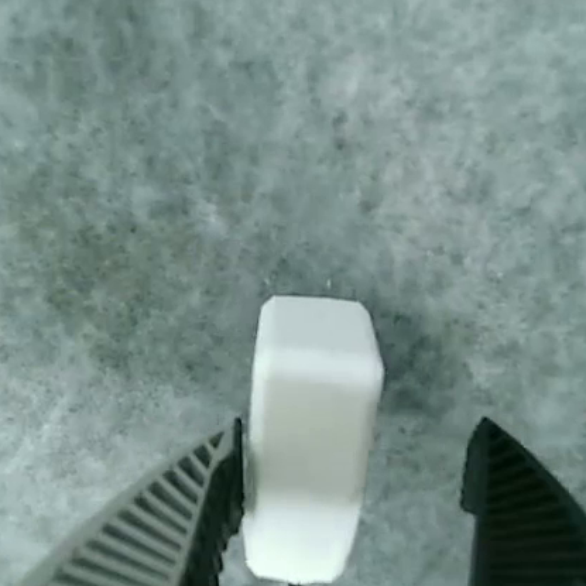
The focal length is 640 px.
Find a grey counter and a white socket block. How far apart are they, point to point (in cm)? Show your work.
Grey counter: pixel (71, 165), depth ≈ 11.8 cm
White socket block: pixel (309, 421), depth ≈ 10.5 cm
Gap in the image plane ≈ 6.3 cm
Depth gap = 11.8 - 10.5 = 1.3 cm
Distance = √(gap in the image plane² + depth gap²) = √(6.3² + 1.3²) = 6.4 cm
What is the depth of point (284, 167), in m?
0.115
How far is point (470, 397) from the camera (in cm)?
12.7
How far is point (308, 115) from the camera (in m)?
0.112
